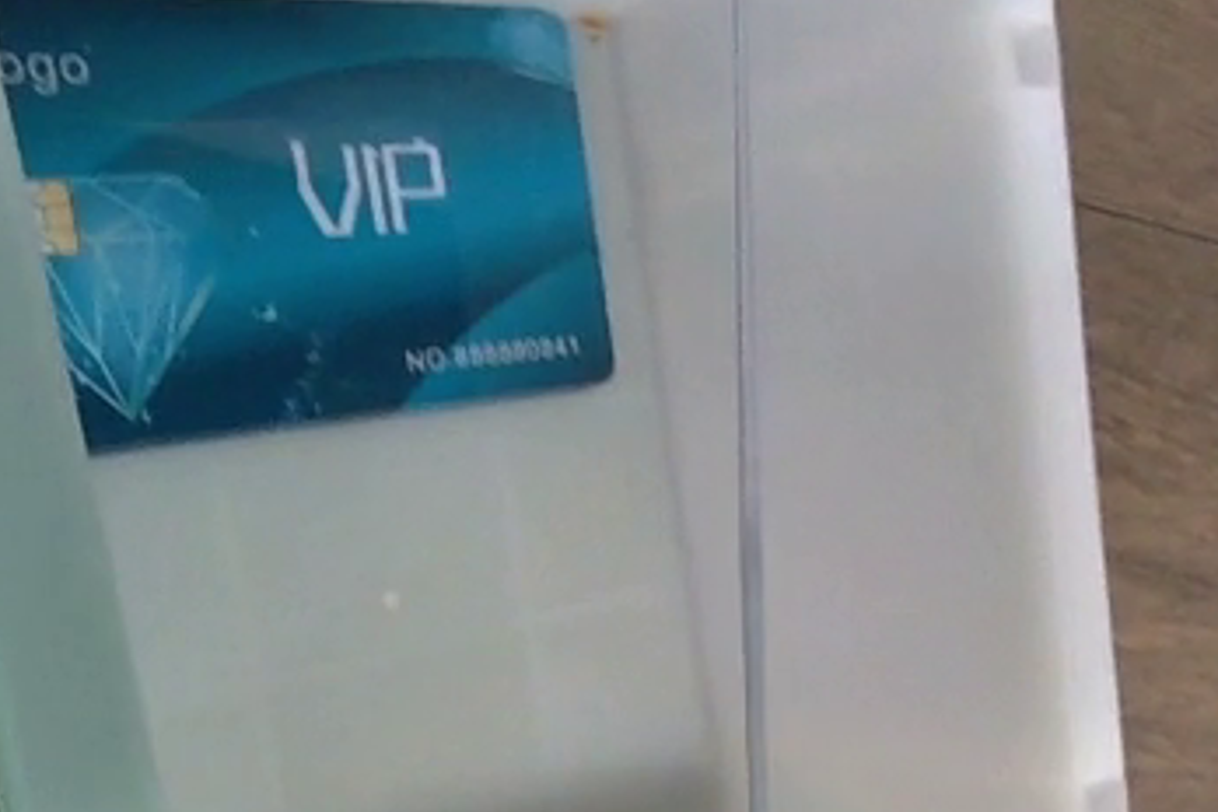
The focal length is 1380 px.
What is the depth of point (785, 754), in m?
0.214
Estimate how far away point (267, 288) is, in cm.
17.6
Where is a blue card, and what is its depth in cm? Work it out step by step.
Position in the image: (313, 204)
Opposite edges: (277, 2), (332, 418)
Apparent size = √((332 - 277)² + (418 - 2)²) = 420 px
Physical size ≈ 5.3 cm
Distance from the camera = focal length · physical size / apparent size = 1380 · 5.3 / 420 = 17.4 cm
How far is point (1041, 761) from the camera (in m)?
0.170
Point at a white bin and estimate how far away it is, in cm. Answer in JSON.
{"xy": [362, 705], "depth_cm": 19.2}
